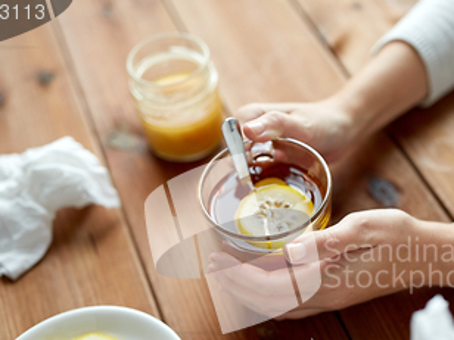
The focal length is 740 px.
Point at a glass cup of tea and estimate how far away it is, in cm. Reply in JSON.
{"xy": [266, 197], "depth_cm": 47.8}
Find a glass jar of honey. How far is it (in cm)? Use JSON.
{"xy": [176, 96], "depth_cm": 54.4}
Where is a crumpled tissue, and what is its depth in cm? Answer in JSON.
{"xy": [40, 200], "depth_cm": 53.8}
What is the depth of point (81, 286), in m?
0.511
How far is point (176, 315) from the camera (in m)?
0.498
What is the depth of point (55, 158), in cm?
54.6
